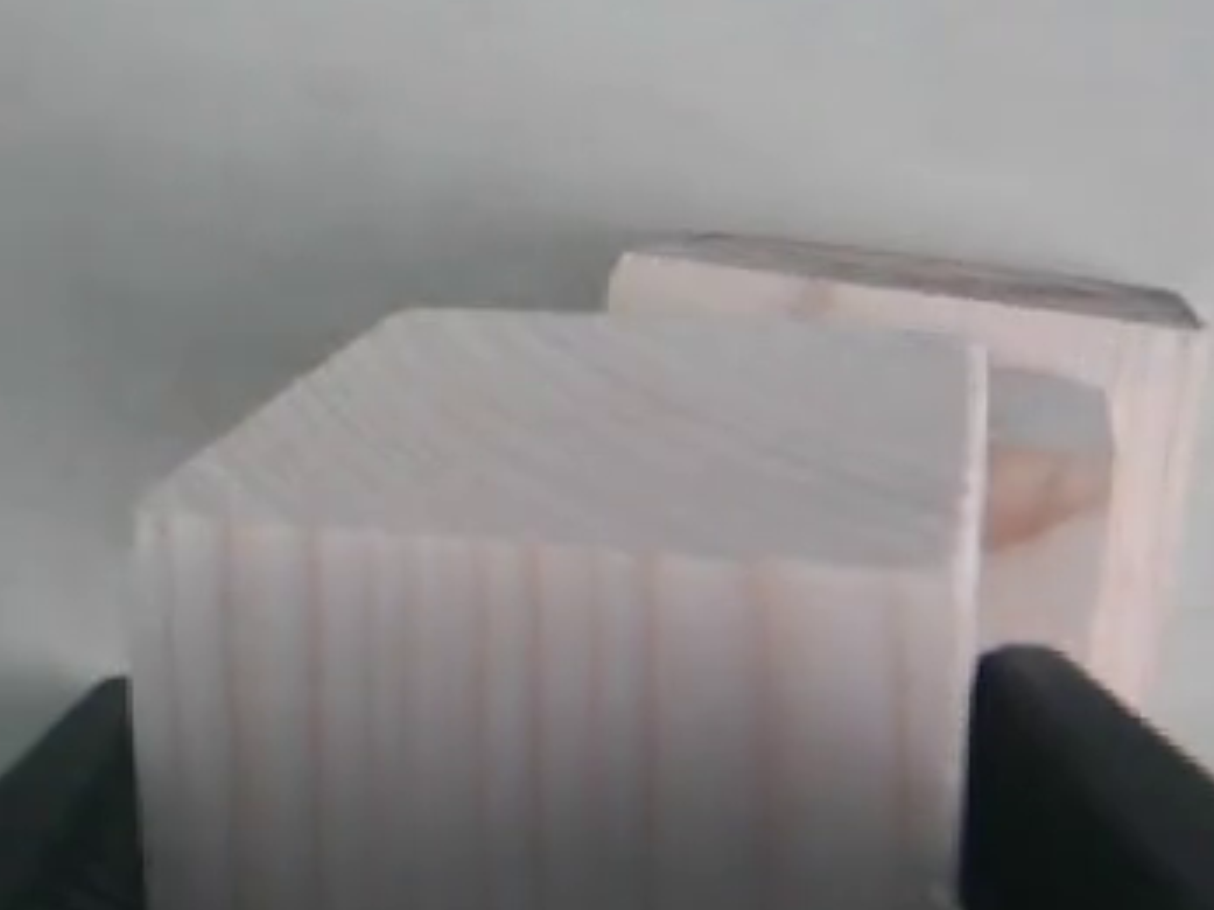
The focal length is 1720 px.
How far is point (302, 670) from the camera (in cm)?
9.8
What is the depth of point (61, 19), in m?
0.358
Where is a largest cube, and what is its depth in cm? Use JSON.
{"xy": [558, 659], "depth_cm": 9.6}
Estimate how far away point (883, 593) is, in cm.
9.3
